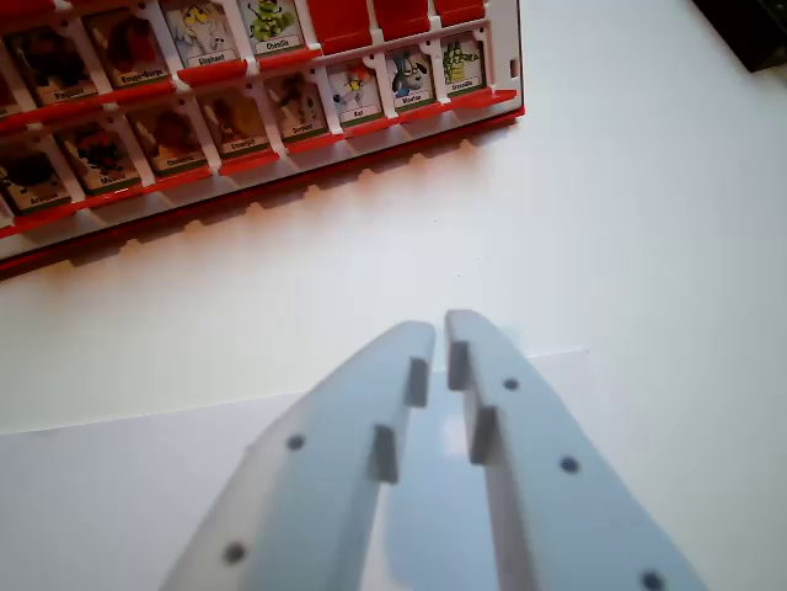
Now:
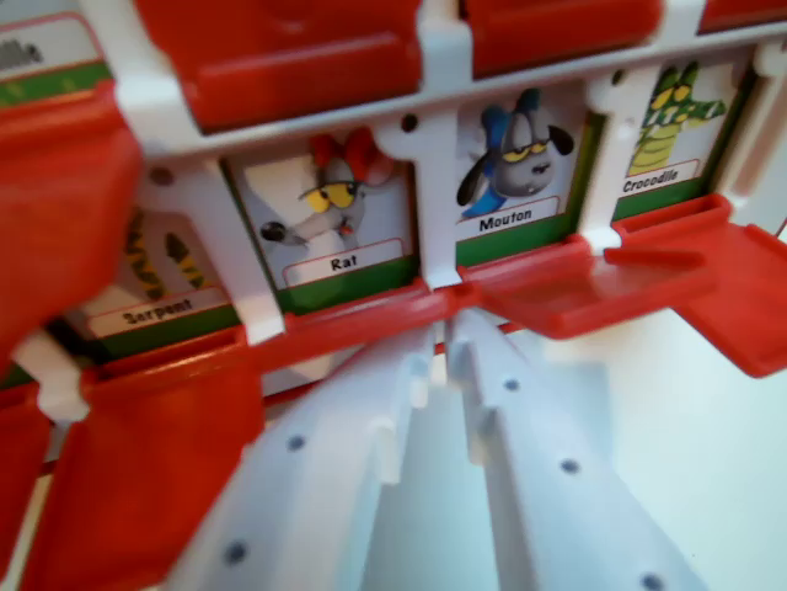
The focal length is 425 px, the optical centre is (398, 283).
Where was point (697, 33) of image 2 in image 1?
[442, 26]
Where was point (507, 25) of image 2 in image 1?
[390, 28]
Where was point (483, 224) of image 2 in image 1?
[404, 100]
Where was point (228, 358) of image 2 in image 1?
[326, 138]
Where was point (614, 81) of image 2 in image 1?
[427, 44]
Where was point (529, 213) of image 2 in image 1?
[419, 97]
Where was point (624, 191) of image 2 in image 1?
[453, 89]
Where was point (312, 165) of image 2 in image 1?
[347, 74]
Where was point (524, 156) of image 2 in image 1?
[411, 73]
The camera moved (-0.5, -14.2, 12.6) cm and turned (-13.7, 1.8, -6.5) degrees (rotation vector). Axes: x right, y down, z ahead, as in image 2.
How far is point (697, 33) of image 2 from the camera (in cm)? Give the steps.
Same point in image 1: (442, 26)
Lens distortion: small
With the camera's turn undone = (442, 26) rotated by (13.7, -1.8, 6.5) degrees = (477, -130)
Disparity in x = 477 − 697 = -220 px
Pixels from centre = 477 − 398 = 79 px
Depth = (focal length × move right − pixels from centre × move ahead) / disparity = (425 × (-0.5) − 79 × 12.6) / (-220) = (-212.5 − 995.4) / (-220) = -1207.9 / (-220) = 5.5 cm
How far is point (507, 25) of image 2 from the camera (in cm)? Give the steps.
Same point in image 1: (390, 28)
Lens distortion: small
With the camera's turn undone = (390, 28) rotated by (13.7, -1.8, 6.5) degrees = (415, -137)
Disparity in y = -137 − 25 = -162 px
Pixels from centre = -137 − 283 = -420 px
Depth = (focal length × move down − pixels from centre × move ahead) / disparity = (425 × (-14.2) − (-420) × 12.6) / (-162) = (-6035 − (-5292)) / (-162) = -743 / (-162) = 4.6 cm
